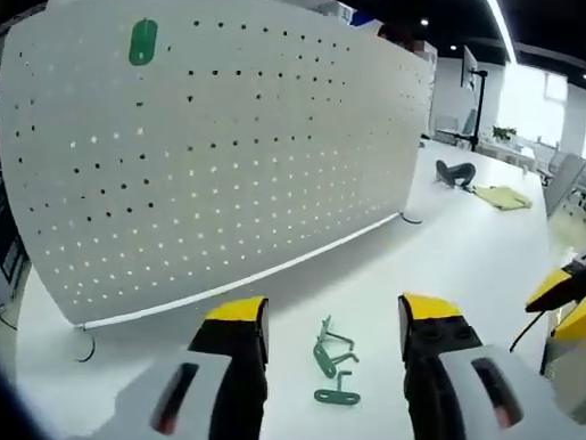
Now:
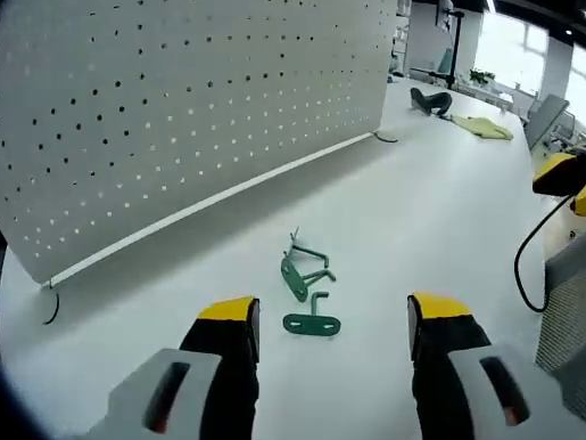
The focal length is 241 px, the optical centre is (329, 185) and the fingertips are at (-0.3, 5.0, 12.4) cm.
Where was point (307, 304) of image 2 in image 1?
[334, 380]
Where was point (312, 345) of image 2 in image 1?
[336, 414]
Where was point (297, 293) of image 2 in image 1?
[326, 372]
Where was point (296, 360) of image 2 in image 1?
[322, 426]
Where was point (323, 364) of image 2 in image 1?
[345, 430]
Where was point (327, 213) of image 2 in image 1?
[354, 301]
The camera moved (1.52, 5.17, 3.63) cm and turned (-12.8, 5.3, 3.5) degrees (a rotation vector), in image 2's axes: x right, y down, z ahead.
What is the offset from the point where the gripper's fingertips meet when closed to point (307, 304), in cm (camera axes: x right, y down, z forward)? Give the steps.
In image 1: (334, 380)
Lens distortion: too large to triangulate
Estimated depth ≈ 19.3 cm
Right of the camera ≈ -1.9 cm
Down from the camera ≈ 10.4 cm
From the fingertips = (right, down, depth) - fingertips = (-1.9, 10.4, 19.3) - (-0.3, 5.0, 12.4) = (-1.6, 5.4, 6.9) cm
Between the fingers? no
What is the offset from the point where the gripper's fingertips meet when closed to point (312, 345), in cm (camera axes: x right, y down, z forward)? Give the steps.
In image 1: (336, 414)
Lens distortion: too large to triangulate
Estimated depth ≈ 16.0 cm
Right of the camera ≈ -1.4 cm
Down from the camera ≈ 12.6 cm
From the fingertips = (right, down, depth) - fingertips = (-1.4, 12.6, 16.0) - (-0.3, 5.0, 12.4) = (-1.1, 7.6, 3.6) cm
Between the fingers? no
